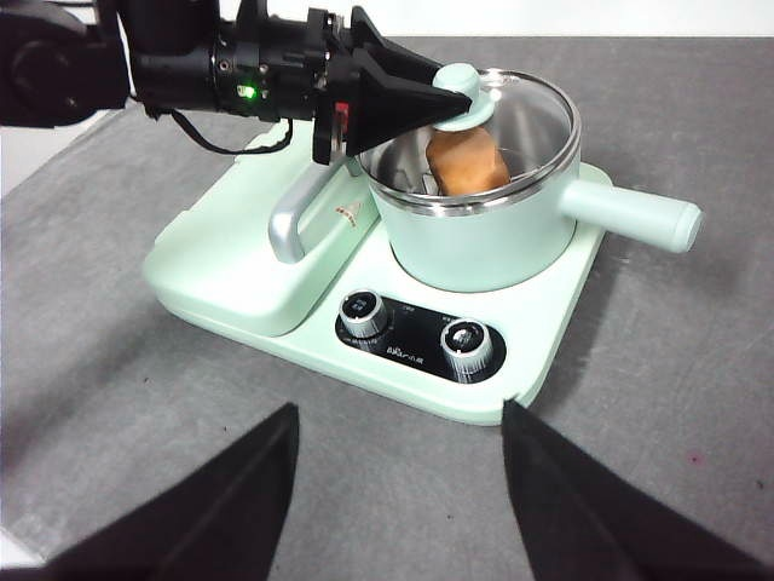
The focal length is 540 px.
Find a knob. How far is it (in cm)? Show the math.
Position in the image: (466, 341)
Edges: (459, 320), (475, 372)
Span in pixels = √((475 − 459)² + (372 − 320)²) = 54 px
Physical span ≈ 3.7 cm
Depth = focal length × physical span / span in pixels = 540 × 3.7 / 54 = 37.0 cm
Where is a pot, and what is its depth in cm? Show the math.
Position in the image: (485, 241)
Edges: (507, 71), (546, 266)
Span in pixels = √((546 − 507)² + (266 − 71)²) = 199 px
Physical span ≈ 14.8 cm
Depth = focal length × physical span / span in pixels = 540 × 14.8 / 199 = 40.2 cm
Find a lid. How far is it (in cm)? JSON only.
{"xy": [530, 118], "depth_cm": 40.8}
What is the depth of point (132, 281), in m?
0.595
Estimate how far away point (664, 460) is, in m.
0.351
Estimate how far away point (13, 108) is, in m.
0.292
